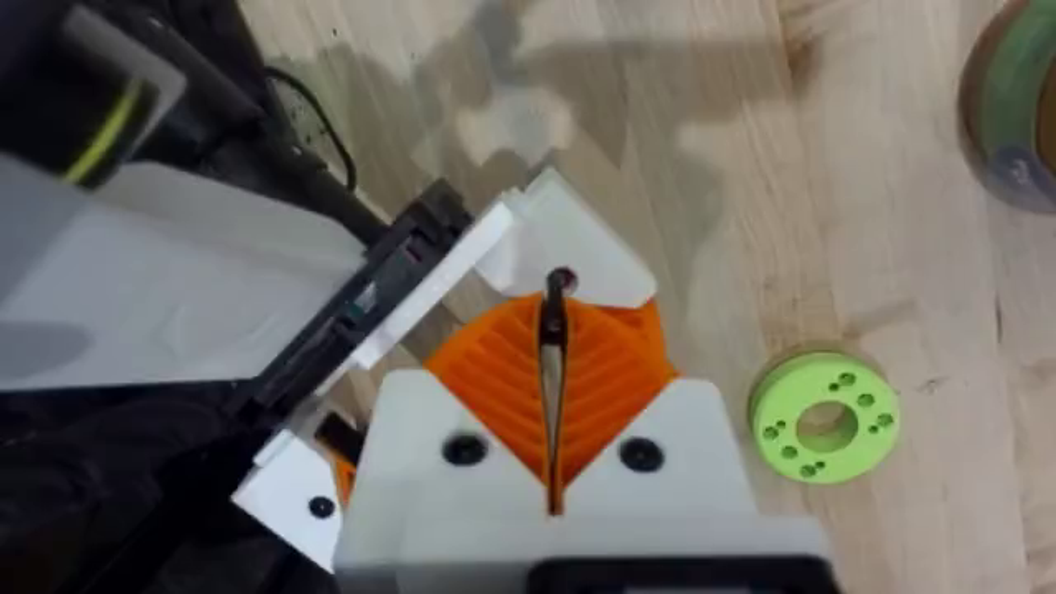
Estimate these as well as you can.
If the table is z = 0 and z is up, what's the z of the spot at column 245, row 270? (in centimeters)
about 22.8 centimeters

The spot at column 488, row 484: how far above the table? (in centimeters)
about 28.4 centimeters

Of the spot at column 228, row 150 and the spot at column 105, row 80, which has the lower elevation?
the spot at column 228, row 150

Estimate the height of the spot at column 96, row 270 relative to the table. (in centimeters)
about 26.0 centimeters

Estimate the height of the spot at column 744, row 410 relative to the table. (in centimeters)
about 0.0 centimeters

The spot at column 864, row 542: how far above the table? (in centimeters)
about 0.0 centimeters

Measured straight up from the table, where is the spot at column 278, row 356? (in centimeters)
about 19.9 centimeters

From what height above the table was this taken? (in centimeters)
about 36.4 centimeters

